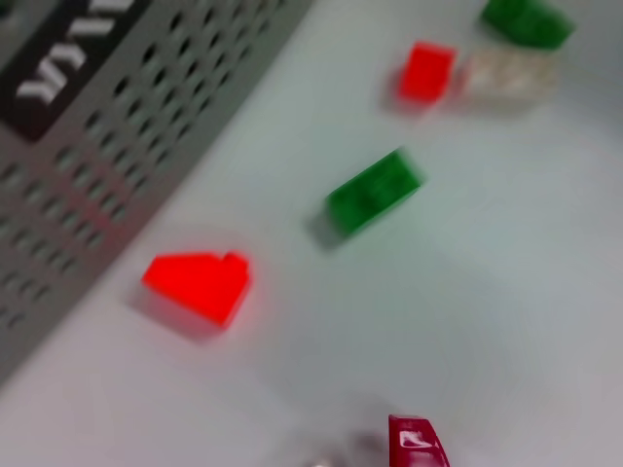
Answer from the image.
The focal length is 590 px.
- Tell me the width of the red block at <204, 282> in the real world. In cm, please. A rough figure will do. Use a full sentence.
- To fit around the red block at <204, 282>, the fingers should spread 2 centimetres.
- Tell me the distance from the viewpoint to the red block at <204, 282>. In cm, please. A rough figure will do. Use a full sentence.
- In camera coordinates, the red block at <204, 282> has a depth of 20 centimetres.
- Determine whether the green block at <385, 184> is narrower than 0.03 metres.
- Yes
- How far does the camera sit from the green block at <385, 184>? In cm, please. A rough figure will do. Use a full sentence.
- Along the camera's viewing axis, the green block at <385, 184> is 21 centimetres out.
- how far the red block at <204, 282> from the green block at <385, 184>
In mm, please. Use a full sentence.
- The 3D distance between the red block at <204, 282> and the green block at <385, 184> comes to 72 millimetres.
